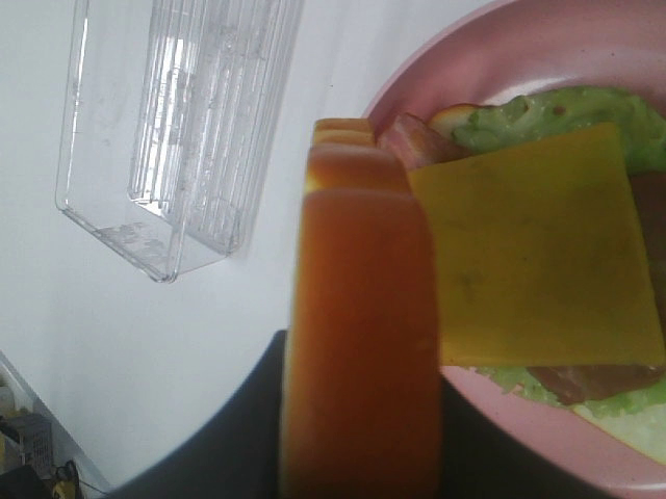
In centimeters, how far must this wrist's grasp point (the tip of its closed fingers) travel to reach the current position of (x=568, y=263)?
10.0

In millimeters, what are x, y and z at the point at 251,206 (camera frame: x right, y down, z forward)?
(-50, -15, 314)

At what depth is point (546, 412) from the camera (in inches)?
8.52

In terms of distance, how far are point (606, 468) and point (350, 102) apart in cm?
19.6

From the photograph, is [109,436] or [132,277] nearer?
[132,277]

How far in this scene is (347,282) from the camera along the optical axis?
7.1 cm

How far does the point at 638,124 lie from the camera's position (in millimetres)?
170

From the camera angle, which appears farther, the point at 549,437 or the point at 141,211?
the point at 141,211

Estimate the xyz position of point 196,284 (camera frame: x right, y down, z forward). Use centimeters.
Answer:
(-9.3, 3.6, 35.3)

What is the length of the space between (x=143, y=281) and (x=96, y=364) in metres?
0.106

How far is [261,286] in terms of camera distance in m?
0.315

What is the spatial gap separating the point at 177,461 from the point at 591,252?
15.2 cm

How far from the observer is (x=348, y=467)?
0.066 m

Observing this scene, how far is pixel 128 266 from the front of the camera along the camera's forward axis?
1.320 ft

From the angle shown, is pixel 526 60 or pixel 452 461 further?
pixel 526 60

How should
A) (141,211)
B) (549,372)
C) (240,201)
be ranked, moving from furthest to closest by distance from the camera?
(141,211), (240,201), (549,372)

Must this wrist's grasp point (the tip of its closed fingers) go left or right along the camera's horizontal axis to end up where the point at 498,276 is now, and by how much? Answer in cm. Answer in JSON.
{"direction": "right", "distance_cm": 6.0}

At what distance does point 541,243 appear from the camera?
0.599 feet

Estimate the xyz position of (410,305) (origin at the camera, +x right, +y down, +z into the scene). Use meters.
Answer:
(0.011, 0.010, 0.071)

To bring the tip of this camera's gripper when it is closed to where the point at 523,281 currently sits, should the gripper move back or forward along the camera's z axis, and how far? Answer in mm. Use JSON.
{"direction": "forward", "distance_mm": 65}

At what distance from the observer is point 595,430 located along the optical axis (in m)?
0.205

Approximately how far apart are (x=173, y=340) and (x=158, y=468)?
325 mm

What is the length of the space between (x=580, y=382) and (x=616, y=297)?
0.034 metres

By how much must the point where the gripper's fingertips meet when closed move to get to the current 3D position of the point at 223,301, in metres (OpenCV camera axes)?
(-0.072, 0.015, 0.217)

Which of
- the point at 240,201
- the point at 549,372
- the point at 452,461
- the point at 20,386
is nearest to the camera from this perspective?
the point at 452,461

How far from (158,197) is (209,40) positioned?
4.44 inches

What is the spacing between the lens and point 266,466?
0.067 m
